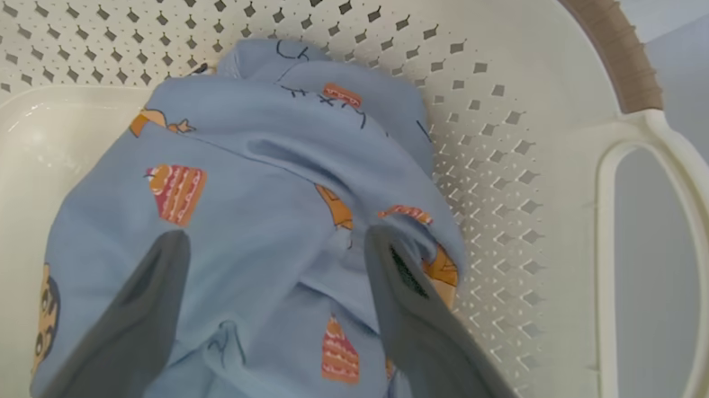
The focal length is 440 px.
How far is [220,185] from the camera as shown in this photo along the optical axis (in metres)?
0.136

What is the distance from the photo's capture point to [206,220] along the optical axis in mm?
132

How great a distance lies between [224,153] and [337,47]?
0.239 feet

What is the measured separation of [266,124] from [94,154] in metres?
0.129

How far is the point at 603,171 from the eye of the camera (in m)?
0.153

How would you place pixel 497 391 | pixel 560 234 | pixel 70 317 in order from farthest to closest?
1. pixel 560 234
2. pixel 70 317
3. pixel 497 391

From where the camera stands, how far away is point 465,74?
0.592 ft

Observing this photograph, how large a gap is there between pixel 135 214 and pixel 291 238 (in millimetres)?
50

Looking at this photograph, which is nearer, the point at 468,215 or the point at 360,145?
the point at 360,145

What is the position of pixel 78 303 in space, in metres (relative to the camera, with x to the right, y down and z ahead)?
(-0.086, 0.033, 0.130)

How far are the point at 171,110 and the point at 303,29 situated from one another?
0.063m

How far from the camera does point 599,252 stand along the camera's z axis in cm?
15.6

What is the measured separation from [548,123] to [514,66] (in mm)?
24

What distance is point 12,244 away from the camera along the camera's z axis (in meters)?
0.204

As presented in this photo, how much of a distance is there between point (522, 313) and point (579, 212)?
0.046m

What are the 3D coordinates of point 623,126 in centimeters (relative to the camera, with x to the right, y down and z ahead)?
(8.2, -2.3, 14.6)

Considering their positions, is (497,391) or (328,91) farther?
(328,91)

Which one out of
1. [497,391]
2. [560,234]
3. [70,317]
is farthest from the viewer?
[560,234]

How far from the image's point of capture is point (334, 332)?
14.2 centimetres

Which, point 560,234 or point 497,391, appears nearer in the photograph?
point 497,391

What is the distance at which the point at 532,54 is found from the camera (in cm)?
15.9

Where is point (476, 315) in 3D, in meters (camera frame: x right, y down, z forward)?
(0.051, 0.050, 0.203)

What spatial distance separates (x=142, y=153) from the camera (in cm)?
13.8
